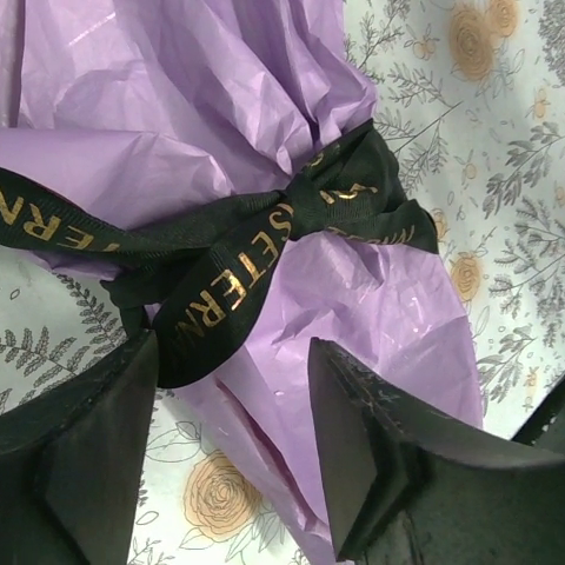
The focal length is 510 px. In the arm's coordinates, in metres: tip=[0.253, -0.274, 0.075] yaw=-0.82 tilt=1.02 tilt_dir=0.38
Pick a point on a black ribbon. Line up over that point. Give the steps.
Black ribbon: at (201, 258)
Spot straight below the gripper: (232, 351)
Gap right in the image ≈ -0.012 m
Gap up in the image ≈ 0.026 m
Image right, in the arm's axes = (cos(yaw), sin(yaw)) = (cos(-0.82), sin(-0.82)) = (0.682, -0.731)
Image up, in the arm's axes = (-sin(yaw), cos(yaw)) = (0.731, 0.682)
Move = gap right · image right + gap up · image up = -0.012 · (0.682, -0.731) + 0.026 · (0.731, 0.682) = (0.011, 0.027) m
Goal = tip + move = (0.253, -0.274) + (0.011, 0.027) = (0.264, -0.247) m
Distance to move = √(0.011² + 0.027²) = 0.029 m
Lined up before moving (within 0.02 m)? 0.029 ≥ 0.02, so no
